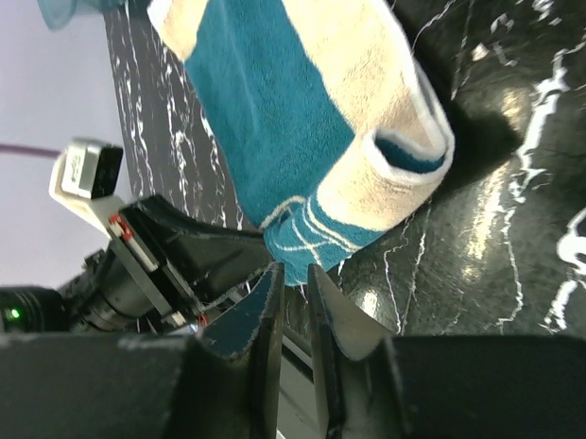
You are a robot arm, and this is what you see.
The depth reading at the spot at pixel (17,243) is 64.5 centimetres.
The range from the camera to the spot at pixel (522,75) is 16.2 centimetres.
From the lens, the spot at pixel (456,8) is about 17.7 centimetres away.
